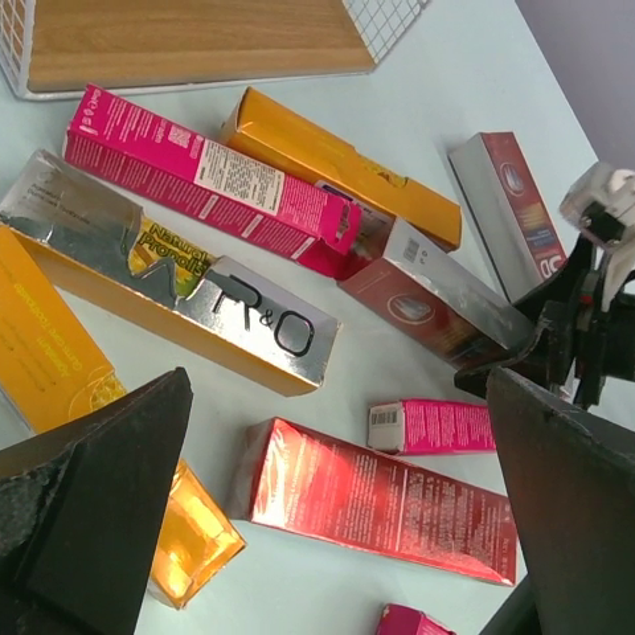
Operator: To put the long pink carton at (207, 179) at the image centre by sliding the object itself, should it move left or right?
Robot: right
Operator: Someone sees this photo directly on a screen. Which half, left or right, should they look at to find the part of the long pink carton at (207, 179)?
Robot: left
